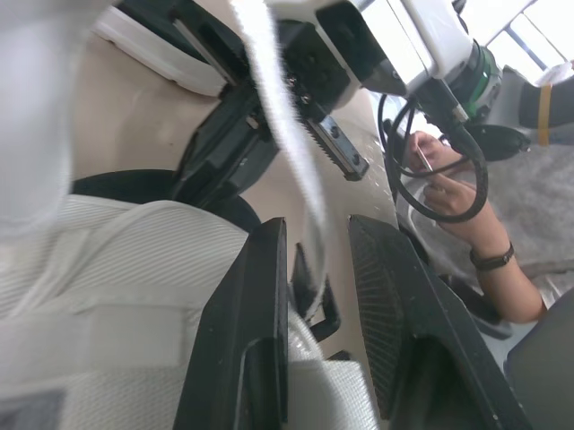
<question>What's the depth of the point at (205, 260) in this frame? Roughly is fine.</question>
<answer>4 inches</answer>
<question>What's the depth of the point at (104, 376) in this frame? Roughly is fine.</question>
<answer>3 inches</answer>
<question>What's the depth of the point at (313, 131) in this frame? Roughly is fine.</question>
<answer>7 inches</answer>
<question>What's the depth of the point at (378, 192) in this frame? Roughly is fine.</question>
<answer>14 inches</answer>
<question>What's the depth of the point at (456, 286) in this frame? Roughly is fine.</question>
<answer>29 inches</answer>
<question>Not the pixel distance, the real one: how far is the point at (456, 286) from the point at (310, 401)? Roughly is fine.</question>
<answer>30 inches</answer>
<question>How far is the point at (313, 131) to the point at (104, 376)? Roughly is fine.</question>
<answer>5 inches</answer>
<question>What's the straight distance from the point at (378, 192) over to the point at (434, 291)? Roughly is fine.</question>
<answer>11 inches</answer>
